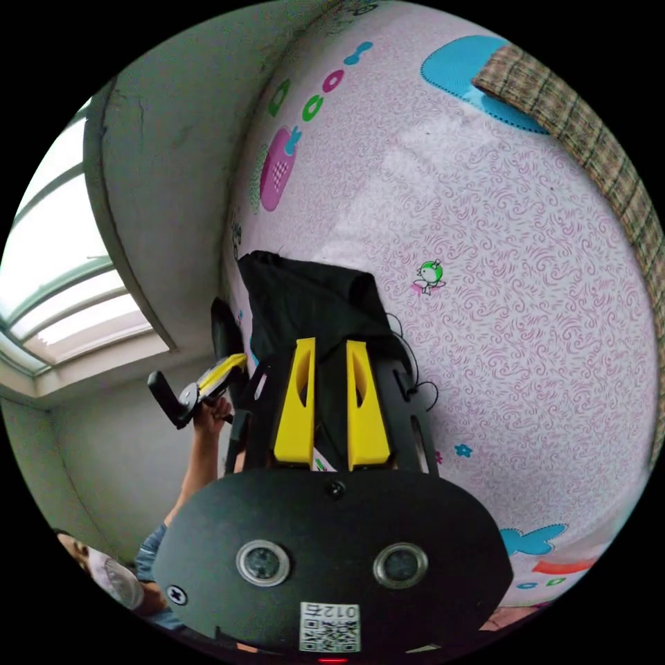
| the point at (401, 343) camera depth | 0.119 metres. |
